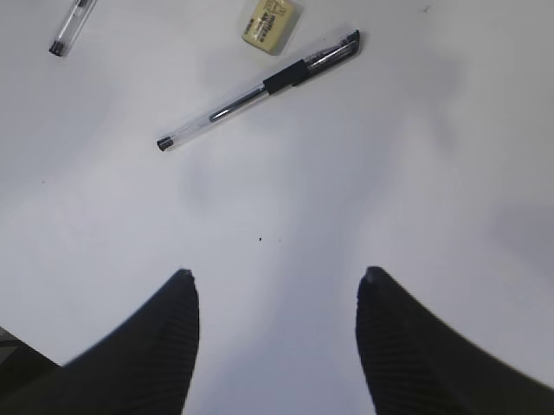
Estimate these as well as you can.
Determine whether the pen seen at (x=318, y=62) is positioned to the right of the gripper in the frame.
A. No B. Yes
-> B. Yes
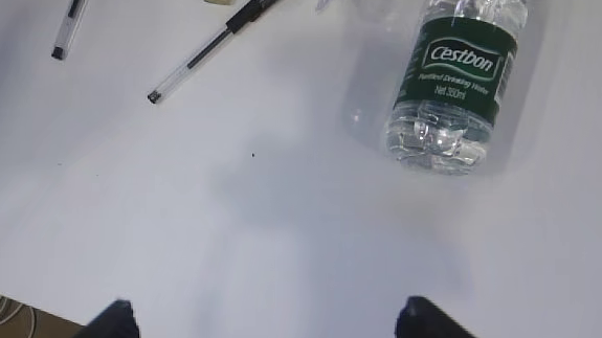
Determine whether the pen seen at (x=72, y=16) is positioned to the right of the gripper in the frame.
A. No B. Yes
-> A. No
